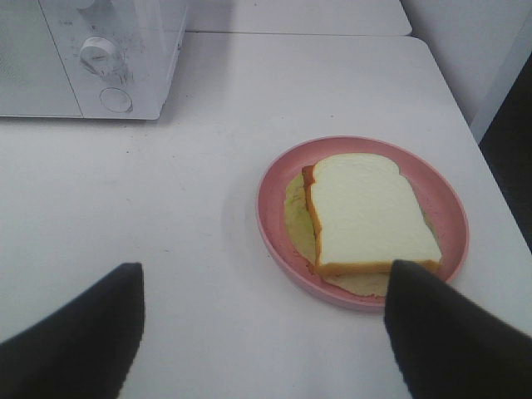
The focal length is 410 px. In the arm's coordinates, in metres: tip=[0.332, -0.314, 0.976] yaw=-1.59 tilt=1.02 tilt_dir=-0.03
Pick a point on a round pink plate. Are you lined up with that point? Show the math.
Round pink plate: pixel (274, 195)
Going straight down, the gripper lands: below the image
Offset right in the image ≈ 0.022 m
Offset up in the image ≈ 0.214 m
Image right, in the arm's axes = (cos(yaw), sin(yaw)) = (cos(-1.59), sin(-1.59)) = (-0.019, -1.000)
Image up, in the arm's axes = (-sin(yaw), cos(yaw)) = (1.000, -0.019)
Move = offset right × image right + offset up × image up = 0.022 × (-0.019, -1.000) + 0.214 × (1.000, -0.019) = (0.214, -0.026) m
Goal = tip + move = (0.332, -0.314) + (0.214, -0.026) = (0.546, -0.340) m
Distance to move = √(0.214² + (-0.026)²) = 0.216 m
Lined up (within 0.02 m)? 0.216 ≥ 0.02, so no
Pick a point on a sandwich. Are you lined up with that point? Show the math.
Sandwich: pixel (370, 214)
Going straight down, the gripper lands: below the image
Offset right in the image ≈ 0.107 m
Offset up in the image ≈ 0.163 m
Image right, in the arm's axes = (cos(yaw), sin(yaw)) = (cos(-1.59), sin(-1.59)) = (-0.019, -1.000)
Image up, in the arm's axes = (-sin(yaw), cos(yaw)) = (1.000, -0.019)
Move = offset right × image right + offset up × image up = 0.107 × (-0.019, -1.000) + 0.163 × (1.000, -0.019) = (0.161, -0.110) m
Goal = tip + move = (0.332, -0.314) + (0.161, -0.110) = (0.493, -0.424) m
Distance to move = √(0.161² + (-0.110)²) = 0.195 m
Lined up (within 0.02 m)? 0.195 ≥ 0.02, so no
